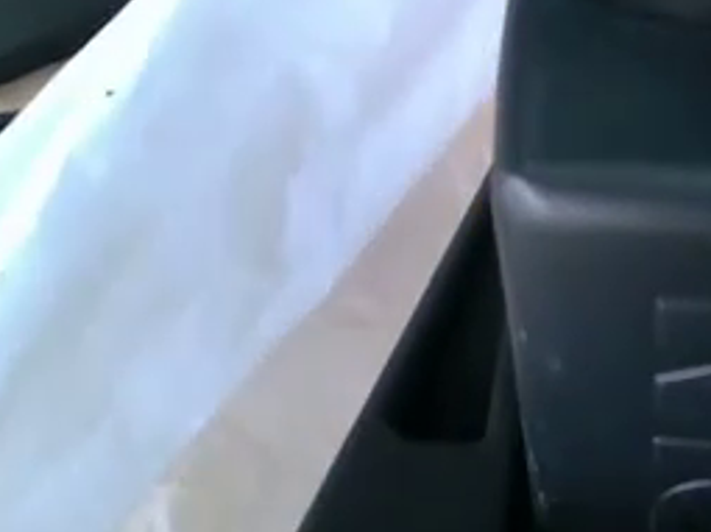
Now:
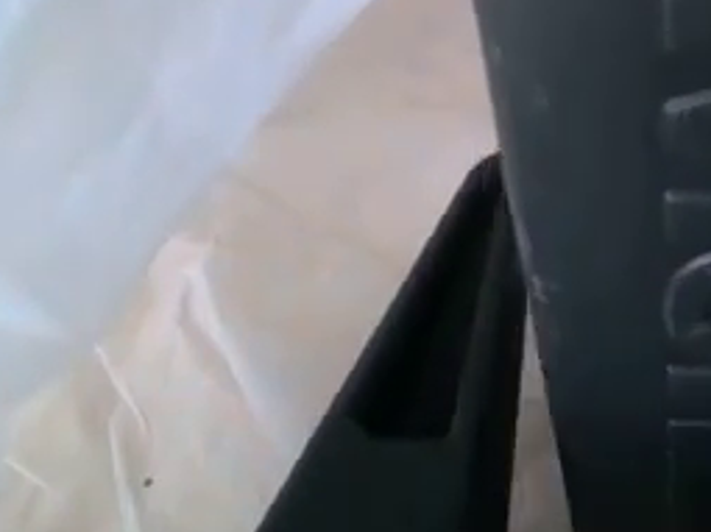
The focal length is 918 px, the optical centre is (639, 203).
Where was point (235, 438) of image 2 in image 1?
out of view
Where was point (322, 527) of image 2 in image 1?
on the gripper
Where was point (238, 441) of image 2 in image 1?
out of view
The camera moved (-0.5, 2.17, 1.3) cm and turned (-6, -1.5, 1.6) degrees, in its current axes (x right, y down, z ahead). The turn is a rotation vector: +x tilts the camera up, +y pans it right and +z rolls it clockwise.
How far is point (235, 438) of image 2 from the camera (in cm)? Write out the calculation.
In image 1: out of view, so can't triangulate
Estimated depth ≈ 10.4 cm
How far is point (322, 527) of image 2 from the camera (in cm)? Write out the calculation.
In image 1: it moves with the camera, so can't triangulate
Estimated depth ≈ 7.0 cm
